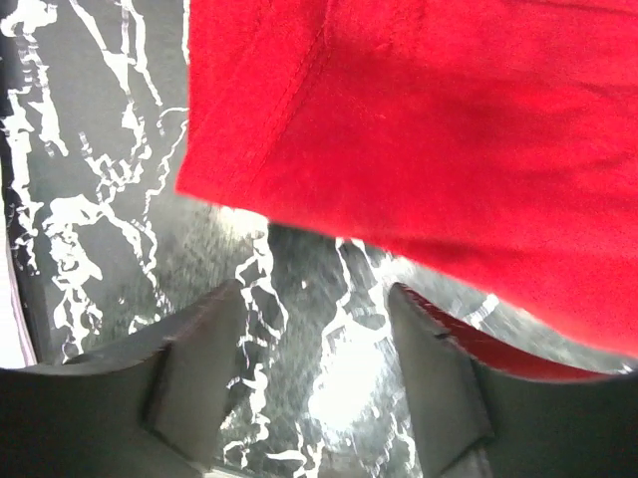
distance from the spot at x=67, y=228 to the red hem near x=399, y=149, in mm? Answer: roughly 156 mm
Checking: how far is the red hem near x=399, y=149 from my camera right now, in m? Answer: roughly 0.132 m
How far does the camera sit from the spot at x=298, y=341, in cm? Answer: roughly 19.2 cm
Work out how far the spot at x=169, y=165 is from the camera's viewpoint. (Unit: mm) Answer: roughly 160 mm
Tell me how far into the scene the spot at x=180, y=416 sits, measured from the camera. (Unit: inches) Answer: roughly 3.4 in
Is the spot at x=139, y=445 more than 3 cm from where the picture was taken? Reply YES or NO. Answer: YES
